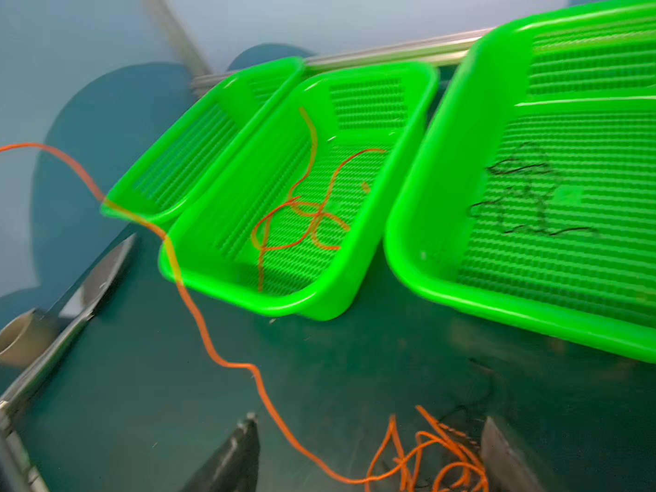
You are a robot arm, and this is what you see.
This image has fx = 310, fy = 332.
[request] Is the green perforated plastic basket seen at (601, 211) further left than the gripper is? Format: JSON
[reply] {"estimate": false}
[request] how far is the green perforated plastic basket seen at (601, 211) in front of gripper along the direction its pointing
(in centimetres) Format: JSON
[reply] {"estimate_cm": 24.5}
